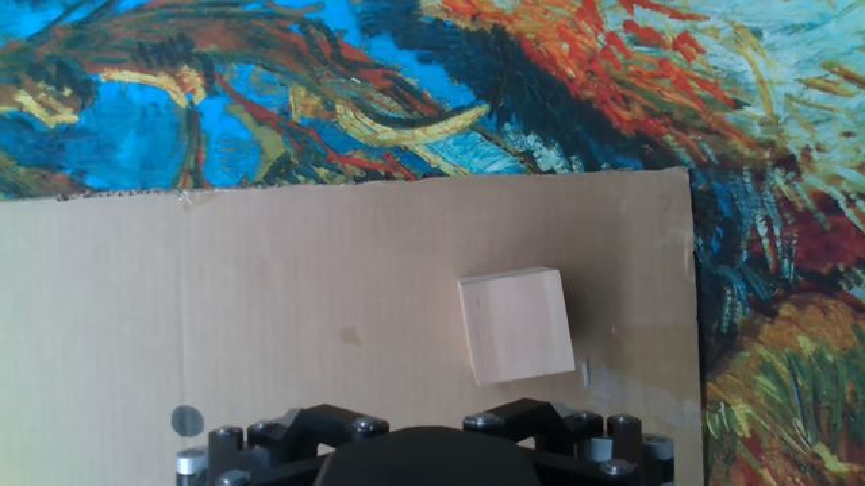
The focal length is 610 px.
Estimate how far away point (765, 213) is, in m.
0.428
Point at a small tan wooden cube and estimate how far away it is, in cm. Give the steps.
Position in the image: (515, 316)
Endpoints: (508, 273), (525, 376)
Size in the image = sqrt((525 - 508)**2 + (376 - 273)**2) = 104 px
True size ~ 6.2 cm
Depth = focal length * true size / size in the image = 610 * 6.2 / 104 = 36.4 cm
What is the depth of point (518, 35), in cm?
42.3
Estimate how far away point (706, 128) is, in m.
0.425
